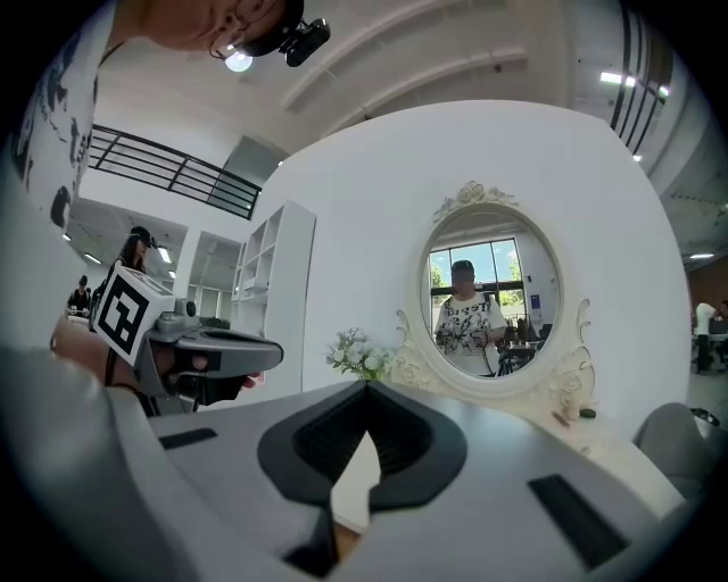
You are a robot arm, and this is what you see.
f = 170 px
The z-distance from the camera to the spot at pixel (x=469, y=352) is 474 millimetres.
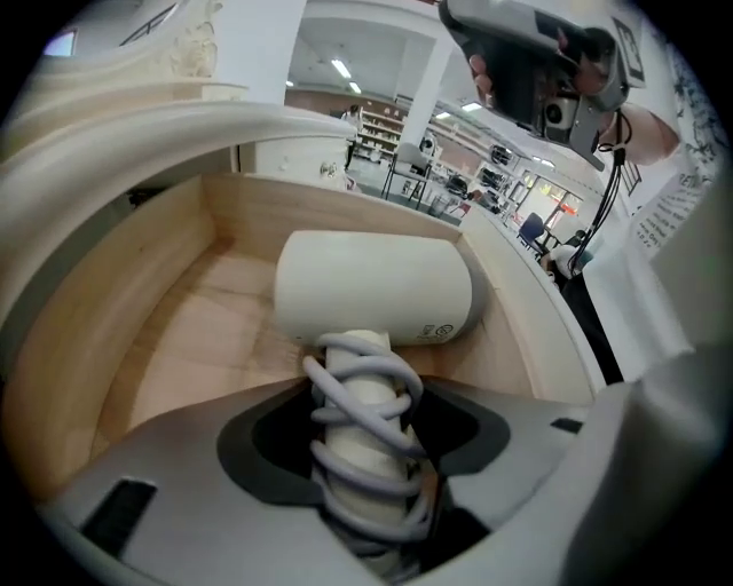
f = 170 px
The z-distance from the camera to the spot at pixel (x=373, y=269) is 80 millimetres.
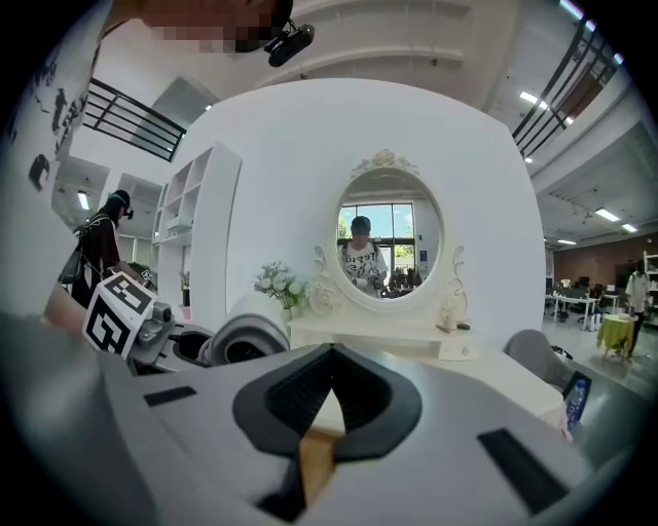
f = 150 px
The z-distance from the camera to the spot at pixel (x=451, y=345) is 399 millimetres.
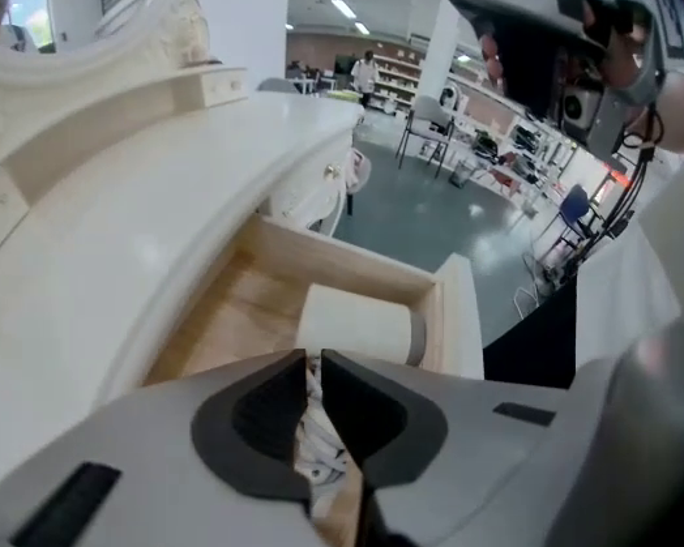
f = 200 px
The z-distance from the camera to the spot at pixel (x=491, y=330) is 1105 millimetres.
